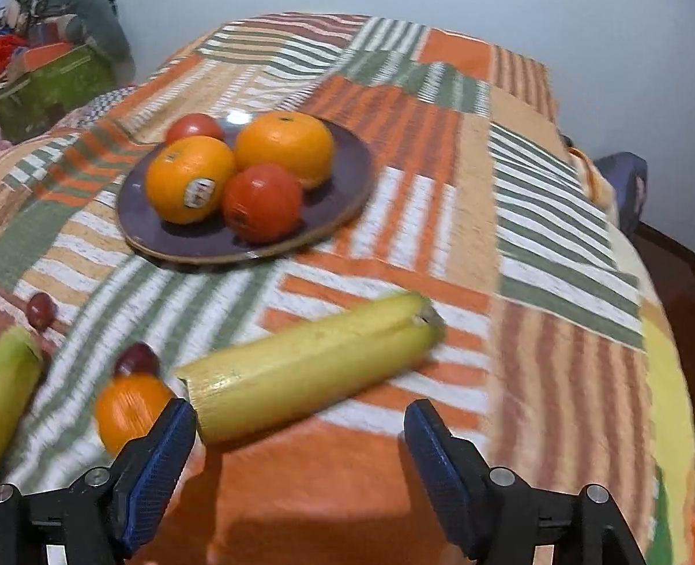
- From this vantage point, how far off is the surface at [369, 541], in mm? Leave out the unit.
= 106
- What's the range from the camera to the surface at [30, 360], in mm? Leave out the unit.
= 125
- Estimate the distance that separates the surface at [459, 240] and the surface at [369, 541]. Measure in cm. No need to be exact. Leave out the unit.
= 18
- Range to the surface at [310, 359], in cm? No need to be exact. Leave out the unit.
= 13
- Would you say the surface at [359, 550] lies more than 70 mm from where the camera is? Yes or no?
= yes
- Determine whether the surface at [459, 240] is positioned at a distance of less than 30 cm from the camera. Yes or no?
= yes
